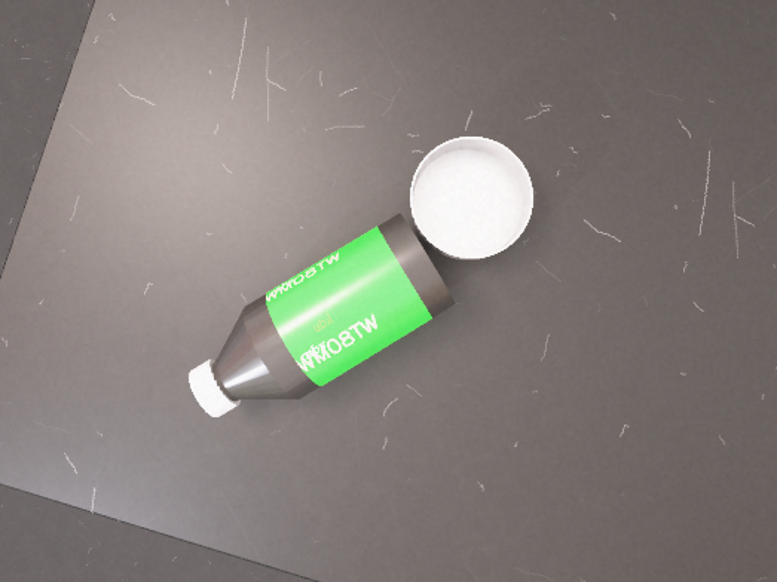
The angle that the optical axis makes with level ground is 87°.
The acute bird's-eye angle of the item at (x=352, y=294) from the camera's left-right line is 31°.
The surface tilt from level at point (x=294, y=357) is 17°.
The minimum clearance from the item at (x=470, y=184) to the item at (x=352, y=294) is 0.2 in.
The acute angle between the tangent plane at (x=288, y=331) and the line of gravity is 82°.
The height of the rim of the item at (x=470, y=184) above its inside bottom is 1.2 in.
